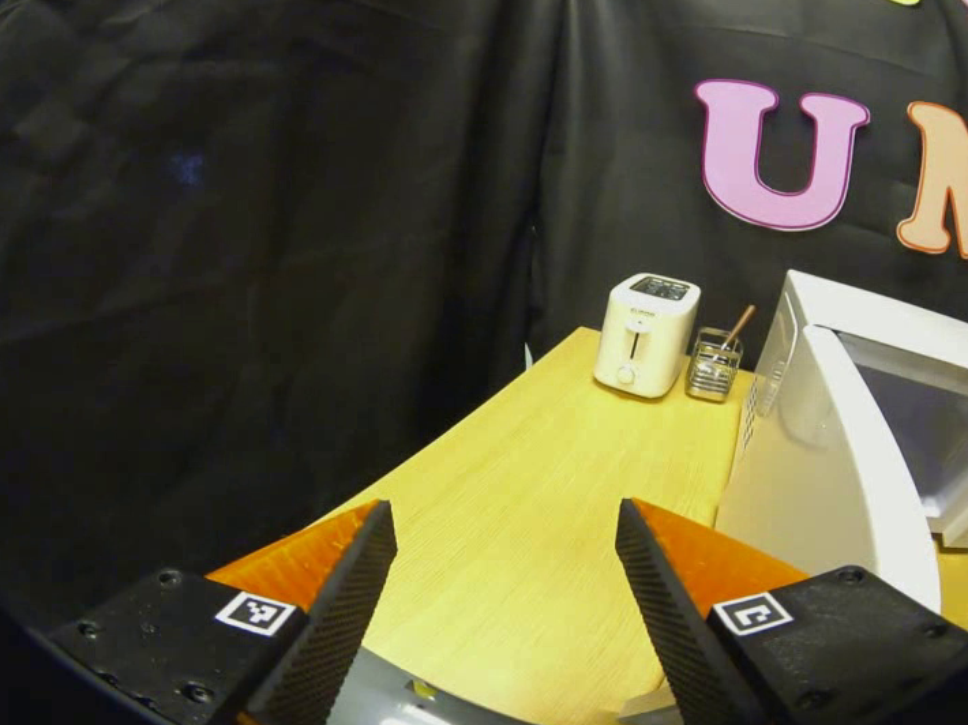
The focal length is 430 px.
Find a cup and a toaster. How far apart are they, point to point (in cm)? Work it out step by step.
Cup: pixel (715, 364), depth ≈ 61.6 cm
Toaster: pixel (646, 333), depth ≈ 58.4 cm
Gap in the image plane ≈ 13.9 cm
Depth gap = 61.6 − 58.4 = 3.2 cm
Distance = √(gap in the image plane² + depth gap²) = √(13.9² + 3.2²) = 14.3 cm
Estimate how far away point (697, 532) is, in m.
0.104
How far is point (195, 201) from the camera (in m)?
0.307
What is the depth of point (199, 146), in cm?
29.6
